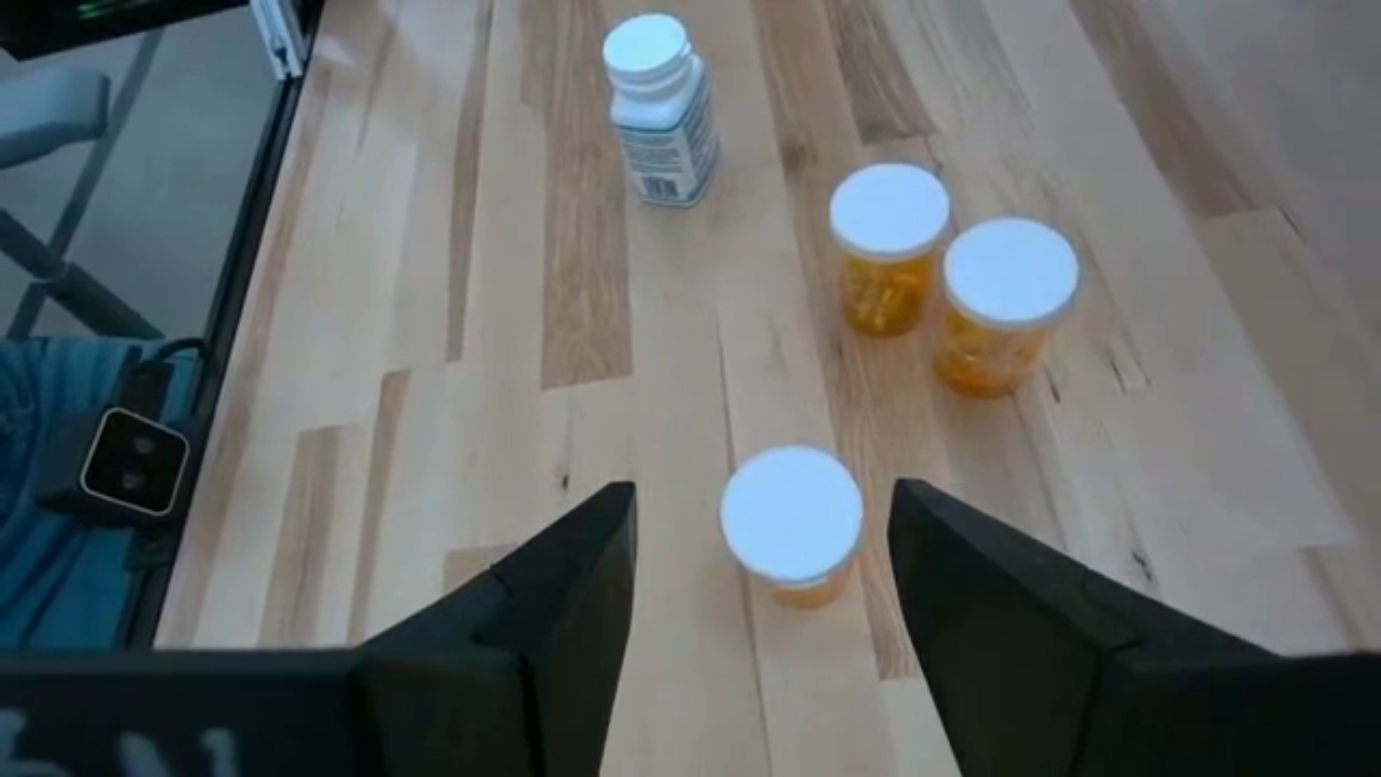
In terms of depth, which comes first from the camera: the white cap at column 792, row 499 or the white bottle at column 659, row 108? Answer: The white cap is nearer.
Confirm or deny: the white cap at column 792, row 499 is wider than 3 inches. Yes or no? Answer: no
